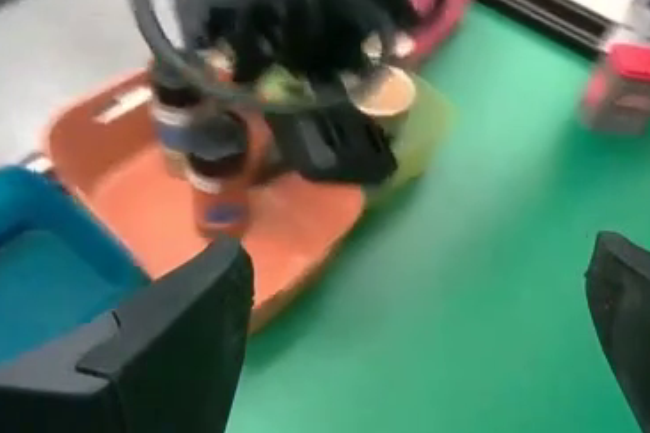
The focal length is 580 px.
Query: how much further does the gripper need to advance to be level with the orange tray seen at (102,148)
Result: ~32.4cm
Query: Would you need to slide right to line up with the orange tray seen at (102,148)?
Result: No
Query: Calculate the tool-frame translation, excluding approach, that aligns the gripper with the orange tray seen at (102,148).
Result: 21.5cm left; 8.4cm down
